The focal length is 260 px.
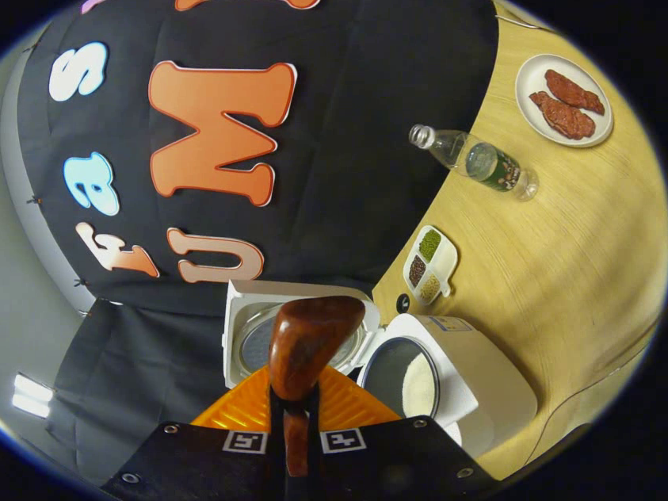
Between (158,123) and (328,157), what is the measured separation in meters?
0.368

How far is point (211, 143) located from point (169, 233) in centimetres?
31.2

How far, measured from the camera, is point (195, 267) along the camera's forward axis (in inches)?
26.37

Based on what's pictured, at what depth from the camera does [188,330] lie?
2.480 ft

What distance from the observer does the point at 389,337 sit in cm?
36.9

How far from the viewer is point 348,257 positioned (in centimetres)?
72.9

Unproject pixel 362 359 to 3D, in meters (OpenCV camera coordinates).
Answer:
(0.058, 0.220, 0.415)

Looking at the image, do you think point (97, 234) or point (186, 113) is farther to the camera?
point (97, 234)

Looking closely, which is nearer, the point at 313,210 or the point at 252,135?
the point at 252,135

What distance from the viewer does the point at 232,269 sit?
695 mm

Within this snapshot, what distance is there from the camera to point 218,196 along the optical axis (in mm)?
520

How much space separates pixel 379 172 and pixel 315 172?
143mm

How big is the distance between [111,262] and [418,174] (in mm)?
968

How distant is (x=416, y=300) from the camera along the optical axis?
1.909 feet

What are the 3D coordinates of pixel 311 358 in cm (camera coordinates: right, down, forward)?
(-0.7, 4.5, 8.4)

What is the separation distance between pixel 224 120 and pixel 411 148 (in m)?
0.390

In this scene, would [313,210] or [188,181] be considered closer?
[188,181]

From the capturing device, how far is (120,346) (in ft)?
2.250

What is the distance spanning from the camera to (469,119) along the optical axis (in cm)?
43.2

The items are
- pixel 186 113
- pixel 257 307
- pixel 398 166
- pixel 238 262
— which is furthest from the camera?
pixel 238 262

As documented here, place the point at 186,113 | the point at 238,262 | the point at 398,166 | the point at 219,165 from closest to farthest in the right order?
1. the point at 186,113
2. the point at 219,165
3. the point at 398,166
4. the point at 238,262

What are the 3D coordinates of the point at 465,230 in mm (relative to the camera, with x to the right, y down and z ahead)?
(272, -44, 467)

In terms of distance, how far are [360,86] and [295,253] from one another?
498 mm
